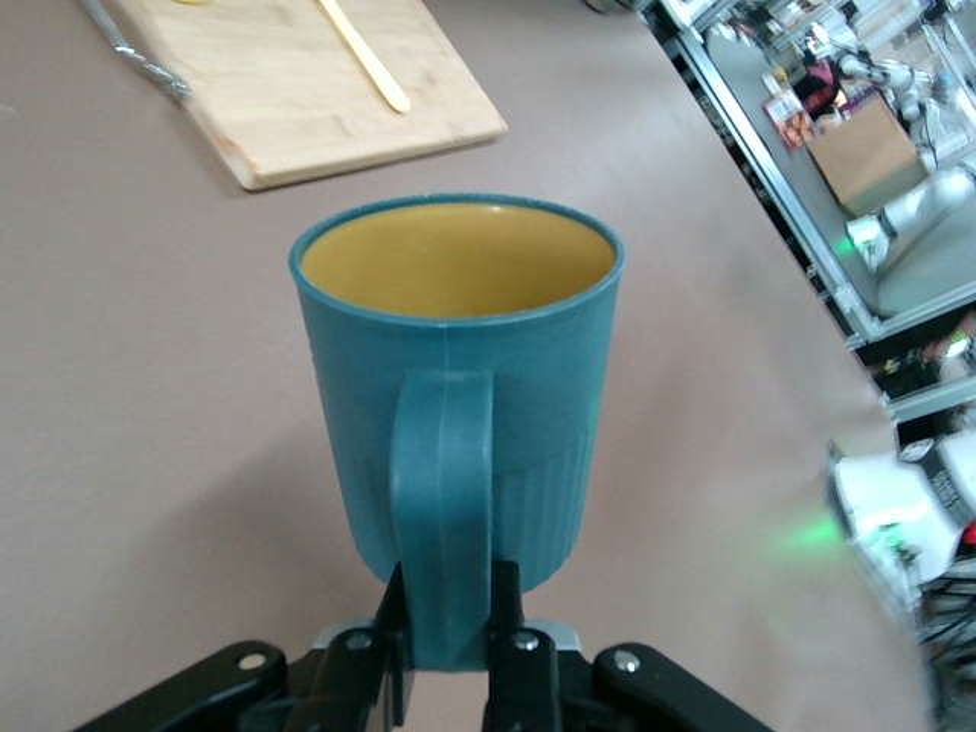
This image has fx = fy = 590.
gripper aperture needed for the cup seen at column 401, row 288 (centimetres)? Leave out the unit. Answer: 6.7
